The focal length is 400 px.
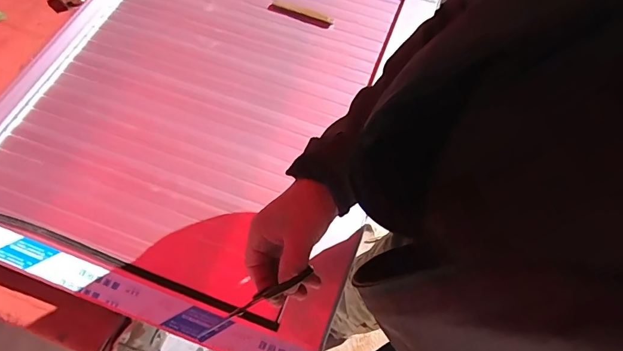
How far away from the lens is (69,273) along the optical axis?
1.852 feet

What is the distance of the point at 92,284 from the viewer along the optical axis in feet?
1.849

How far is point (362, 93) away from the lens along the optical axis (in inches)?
16.79

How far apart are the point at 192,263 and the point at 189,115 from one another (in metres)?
0.271

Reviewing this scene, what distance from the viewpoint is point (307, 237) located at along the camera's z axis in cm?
38.1

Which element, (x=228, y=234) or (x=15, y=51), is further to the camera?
(x=15, y=51)

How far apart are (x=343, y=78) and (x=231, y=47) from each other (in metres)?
0.229

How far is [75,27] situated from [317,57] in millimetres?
467

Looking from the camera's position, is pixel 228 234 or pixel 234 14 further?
pixel 234 14

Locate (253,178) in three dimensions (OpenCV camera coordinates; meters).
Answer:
(-0.093, 0.005, 0.655)

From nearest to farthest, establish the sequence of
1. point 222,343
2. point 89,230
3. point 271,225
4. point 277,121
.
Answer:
1. point 271,225
2. point 222,343
3. point 89,230
4. point 277,121

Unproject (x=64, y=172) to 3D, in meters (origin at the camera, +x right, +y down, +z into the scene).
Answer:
(-0.396, -0.005, 0.659)

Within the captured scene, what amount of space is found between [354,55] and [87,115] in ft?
1.604

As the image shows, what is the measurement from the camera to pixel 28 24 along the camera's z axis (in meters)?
0.838

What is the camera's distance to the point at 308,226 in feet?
1.253

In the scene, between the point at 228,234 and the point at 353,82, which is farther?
the point at 353,82

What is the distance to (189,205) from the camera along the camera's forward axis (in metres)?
0.635

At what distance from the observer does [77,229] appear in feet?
1.997

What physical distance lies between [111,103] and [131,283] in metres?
0.333

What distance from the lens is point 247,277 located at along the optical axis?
57.9cm

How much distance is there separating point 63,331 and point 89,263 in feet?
0.309

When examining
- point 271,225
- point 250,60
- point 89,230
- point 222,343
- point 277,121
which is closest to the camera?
point 271,225

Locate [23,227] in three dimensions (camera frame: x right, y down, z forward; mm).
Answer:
(-425, 77, 606)
